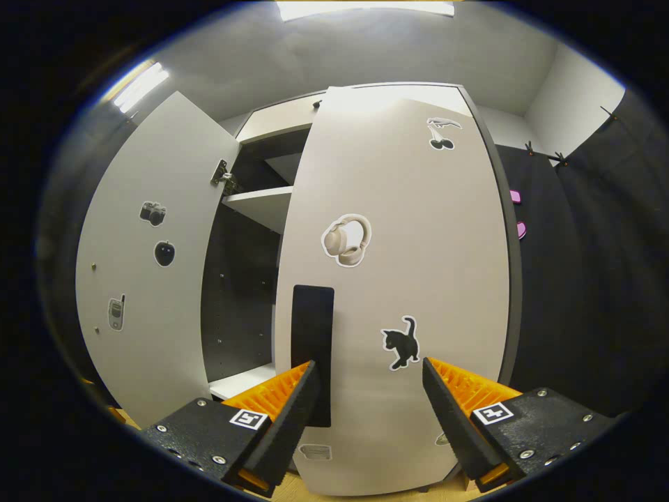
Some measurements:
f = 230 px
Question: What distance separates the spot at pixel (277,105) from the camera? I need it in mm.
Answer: The depth is 450 millimetres.

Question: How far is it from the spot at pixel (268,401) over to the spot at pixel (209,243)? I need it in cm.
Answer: Estimated: 40.3 centimetres.

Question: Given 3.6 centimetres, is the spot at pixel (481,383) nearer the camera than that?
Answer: No

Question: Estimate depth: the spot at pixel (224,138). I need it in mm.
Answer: 385 millimetres.

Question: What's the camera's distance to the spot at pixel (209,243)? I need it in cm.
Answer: Somewhere near 40.7 centimetres.

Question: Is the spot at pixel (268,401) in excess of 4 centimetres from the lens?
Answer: Yes

